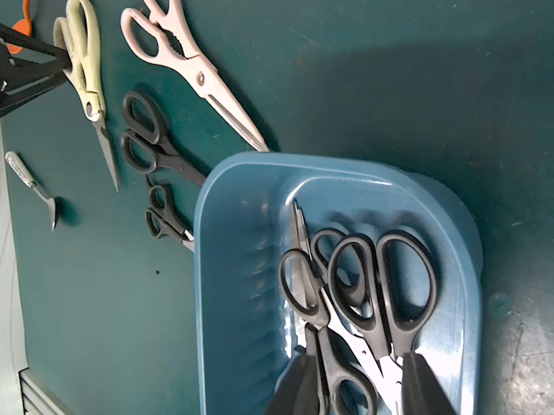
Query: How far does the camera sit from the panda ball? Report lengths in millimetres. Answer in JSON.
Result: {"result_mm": null}
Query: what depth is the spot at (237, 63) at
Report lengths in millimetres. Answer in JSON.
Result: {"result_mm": 276}
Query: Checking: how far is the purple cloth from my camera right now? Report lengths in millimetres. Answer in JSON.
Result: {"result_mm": null}
